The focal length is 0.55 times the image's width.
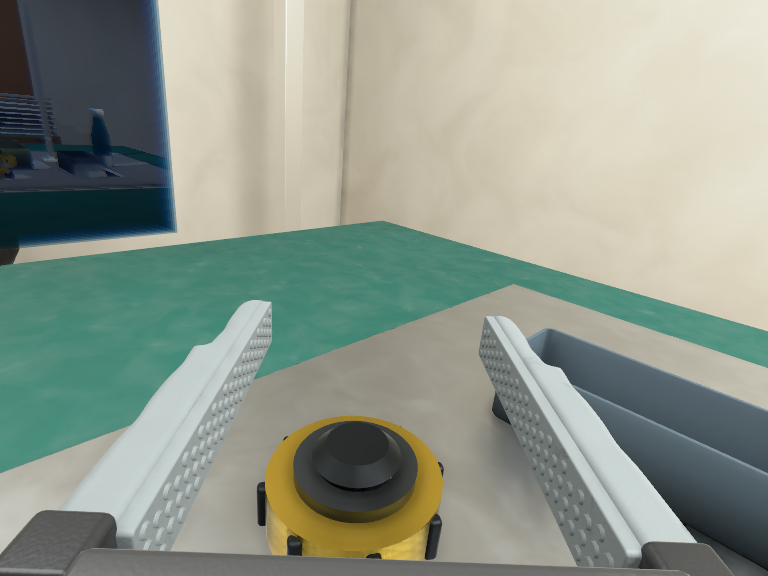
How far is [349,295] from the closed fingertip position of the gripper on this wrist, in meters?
0.408

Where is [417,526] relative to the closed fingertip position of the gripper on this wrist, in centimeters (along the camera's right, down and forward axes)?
(1.6, 8.0, 0.5)

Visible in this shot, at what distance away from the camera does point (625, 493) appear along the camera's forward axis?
0.276 ft

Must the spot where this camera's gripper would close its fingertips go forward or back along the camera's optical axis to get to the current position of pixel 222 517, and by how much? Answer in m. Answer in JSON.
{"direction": "forward", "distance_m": 0.063}

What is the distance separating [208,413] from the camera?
101 mm

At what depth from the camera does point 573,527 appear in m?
0.090

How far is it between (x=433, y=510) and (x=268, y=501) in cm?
6.9

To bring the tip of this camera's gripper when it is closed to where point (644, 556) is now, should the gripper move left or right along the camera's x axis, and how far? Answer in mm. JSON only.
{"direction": "right", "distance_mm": 46}

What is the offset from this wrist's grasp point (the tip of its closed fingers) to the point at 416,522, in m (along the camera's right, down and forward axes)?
(0.015, 0.079, 0.007)

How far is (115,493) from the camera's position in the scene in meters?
0.075

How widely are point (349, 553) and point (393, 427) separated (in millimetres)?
74

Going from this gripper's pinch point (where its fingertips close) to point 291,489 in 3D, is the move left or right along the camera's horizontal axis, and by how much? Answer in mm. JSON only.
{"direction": "left", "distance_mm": 37}

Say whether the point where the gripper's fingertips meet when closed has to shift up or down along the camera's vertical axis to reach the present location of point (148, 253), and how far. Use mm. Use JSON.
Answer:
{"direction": "up", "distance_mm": 69}

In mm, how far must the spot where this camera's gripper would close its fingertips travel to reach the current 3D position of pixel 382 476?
65

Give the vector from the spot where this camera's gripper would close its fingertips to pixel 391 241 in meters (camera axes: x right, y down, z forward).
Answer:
(0.017, -0.109, 0.698)

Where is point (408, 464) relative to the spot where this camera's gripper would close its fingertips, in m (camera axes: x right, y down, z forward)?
(0.013, 0.065, 0.028)

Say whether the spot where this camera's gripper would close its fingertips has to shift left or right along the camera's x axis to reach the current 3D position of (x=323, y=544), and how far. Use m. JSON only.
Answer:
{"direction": "left", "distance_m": 0.020}

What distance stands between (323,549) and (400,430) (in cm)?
7.6

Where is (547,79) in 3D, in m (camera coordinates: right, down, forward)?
(0.538, -0.686, 1.420)

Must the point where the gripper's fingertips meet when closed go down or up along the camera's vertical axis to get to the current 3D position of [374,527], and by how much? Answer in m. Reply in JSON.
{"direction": "down", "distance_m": 0.079}
